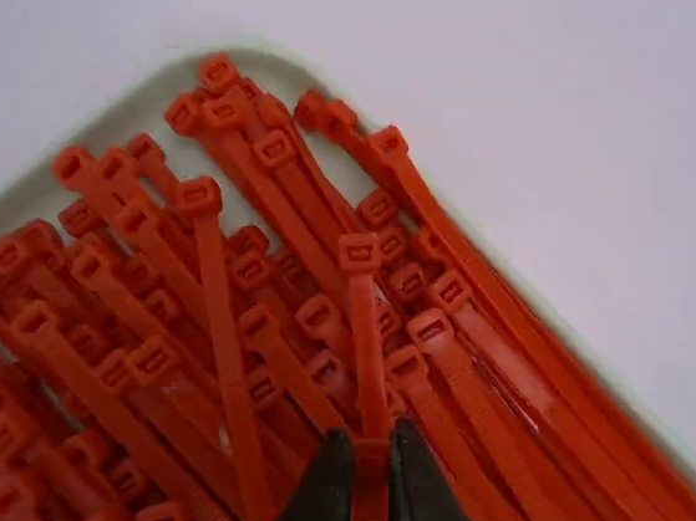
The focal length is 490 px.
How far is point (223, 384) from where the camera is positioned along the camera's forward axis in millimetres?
107

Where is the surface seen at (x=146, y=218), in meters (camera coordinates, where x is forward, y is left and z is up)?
(0.115, 0.047, 0.010)

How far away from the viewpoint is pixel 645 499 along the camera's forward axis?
110 millimetres

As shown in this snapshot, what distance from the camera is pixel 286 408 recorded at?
0.356 ft

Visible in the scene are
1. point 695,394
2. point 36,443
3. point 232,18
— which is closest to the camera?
point 36,443

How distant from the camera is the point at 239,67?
0.442 ft

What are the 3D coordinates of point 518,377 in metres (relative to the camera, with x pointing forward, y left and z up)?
(0.114, -0.041, -0.028)

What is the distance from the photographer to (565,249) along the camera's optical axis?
13.5 centimetres

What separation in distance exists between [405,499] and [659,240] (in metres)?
0.114

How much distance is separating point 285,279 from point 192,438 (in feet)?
0.137

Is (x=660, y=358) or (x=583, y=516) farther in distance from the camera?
(x=660, y=358)

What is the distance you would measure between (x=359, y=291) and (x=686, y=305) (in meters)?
0.097

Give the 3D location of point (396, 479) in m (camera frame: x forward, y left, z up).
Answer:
(0.073, -0.007, -0.034)

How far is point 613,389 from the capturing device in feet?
0.395

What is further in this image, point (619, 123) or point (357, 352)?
point (619, 123)

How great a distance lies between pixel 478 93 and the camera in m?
0.144

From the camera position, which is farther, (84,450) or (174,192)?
(174,192)

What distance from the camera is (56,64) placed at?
14.6cm

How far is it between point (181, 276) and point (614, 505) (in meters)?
0.115

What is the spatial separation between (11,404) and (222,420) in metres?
0.048

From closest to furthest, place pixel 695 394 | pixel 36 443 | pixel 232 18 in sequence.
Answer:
pixel 36 443, pixel 695 394, pixel 232 18

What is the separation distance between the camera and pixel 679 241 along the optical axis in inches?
5.34

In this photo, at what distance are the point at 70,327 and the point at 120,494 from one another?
39 mm
